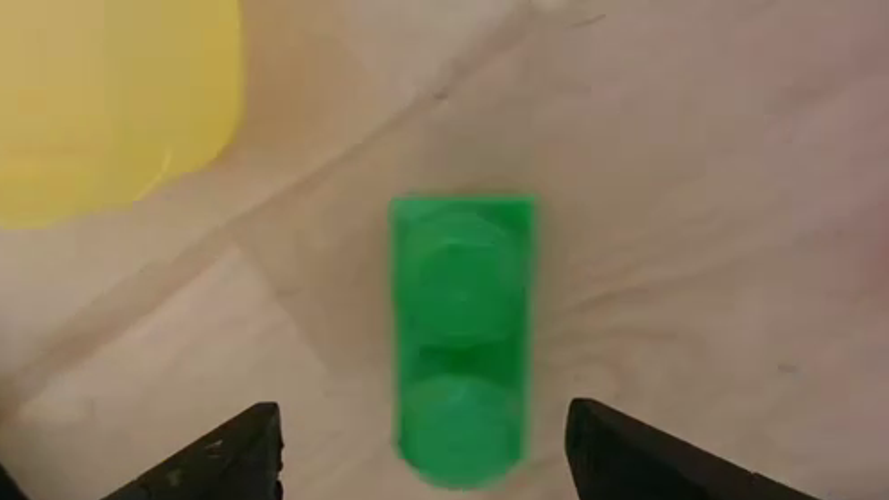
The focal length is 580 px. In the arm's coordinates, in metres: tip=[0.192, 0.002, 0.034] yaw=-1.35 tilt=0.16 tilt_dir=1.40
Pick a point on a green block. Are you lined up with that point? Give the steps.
Green block: pixel (461, 341)
Where the gripper would land: (422, 411)
Error right in the image ≈ 0.007 m
Error up in the image ≈ 0.015 m
Image right, in the arm's axes = (cos(yaw), sin(yaw)) = (cos(-1.35), sin(-1.35)) = (0.219, -0.976)
Image up, in the arm's axes = (-sin(yaw), cos(yaw)) = (0.976, 0.219)
Move = error right · image right + error up · image up = 0.007 · (0.219, -0.976) + 0.015 · (0.976, 0.219) = (0.016, -0.004) m
Target = tip + move = (0.192, 0.002) + (0.016, -0.004) = (0.208, -0.002) m
Length of the move = √(0.016² + (-0.004)²) = 0.016 m
Lined up (within 0.02 m)? 0.016 < 0.02, so yes
